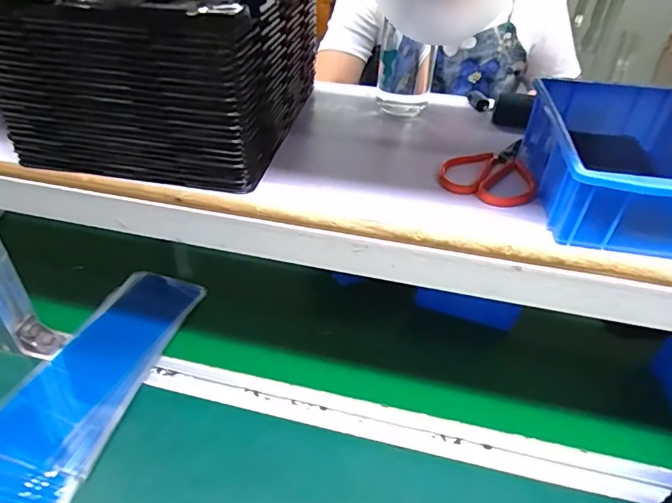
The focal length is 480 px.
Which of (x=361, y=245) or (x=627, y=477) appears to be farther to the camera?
(x=627, y=477)

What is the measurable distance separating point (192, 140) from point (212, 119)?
27mm

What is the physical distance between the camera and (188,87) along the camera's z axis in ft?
1.146

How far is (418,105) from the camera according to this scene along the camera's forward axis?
547 mm

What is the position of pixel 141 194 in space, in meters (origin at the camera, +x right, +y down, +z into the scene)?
(-0.164, -0.048, 0.398)

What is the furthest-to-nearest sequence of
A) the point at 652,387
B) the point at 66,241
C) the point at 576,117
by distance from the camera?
the point at 66,241 > the point at 652,387 > the point at 576,117

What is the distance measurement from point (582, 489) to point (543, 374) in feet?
0.759

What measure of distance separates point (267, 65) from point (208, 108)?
70 millimetres

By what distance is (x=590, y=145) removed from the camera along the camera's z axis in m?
0.483

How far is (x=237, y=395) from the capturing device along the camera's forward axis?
20.30 inches

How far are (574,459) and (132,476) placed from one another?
1.383 feet

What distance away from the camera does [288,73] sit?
46.2 centimetres

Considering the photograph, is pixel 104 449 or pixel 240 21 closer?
pixel 240 21

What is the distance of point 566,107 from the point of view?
47.5 centimetres

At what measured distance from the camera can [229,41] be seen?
1.090 ft

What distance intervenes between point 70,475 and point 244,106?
365mm

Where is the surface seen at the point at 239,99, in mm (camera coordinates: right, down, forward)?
(-72, -112, 353)

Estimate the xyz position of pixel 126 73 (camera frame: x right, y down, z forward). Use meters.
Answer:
(-0.152, -0.129, 0.343)

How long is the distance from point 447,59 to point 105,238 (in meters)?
0.663

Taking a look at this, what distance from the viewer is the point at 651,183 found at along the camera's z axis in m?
0.320

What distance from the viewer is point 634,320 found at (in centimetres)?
37.9

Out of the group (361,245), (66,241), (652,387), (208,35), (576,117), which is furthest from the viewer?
(66,241)

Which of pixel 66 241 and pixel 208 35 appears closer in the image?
pixel 208 35
